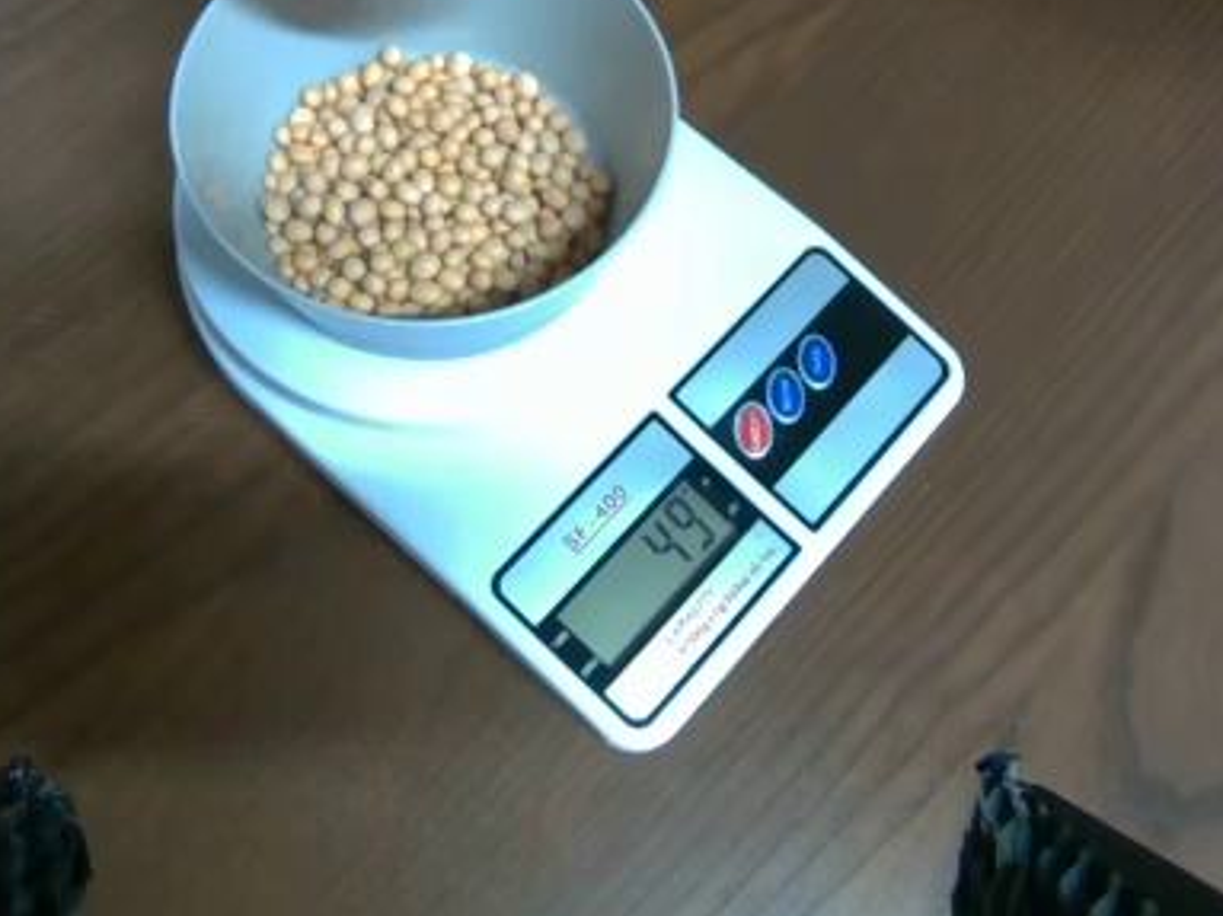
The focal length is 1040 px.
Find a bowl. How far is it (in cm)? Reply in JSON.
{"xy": [544, 14], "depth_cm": 27.9}
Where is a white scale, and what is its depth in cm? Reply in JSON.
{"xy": [624, 470], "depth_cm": 28.4}
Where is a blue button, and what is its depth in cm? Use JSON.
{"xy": [815, 349], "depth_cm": 29.9}
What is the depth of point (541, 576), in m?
0.274
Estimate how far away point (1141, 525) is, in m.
0.305
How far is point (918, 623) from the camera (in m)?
0.293
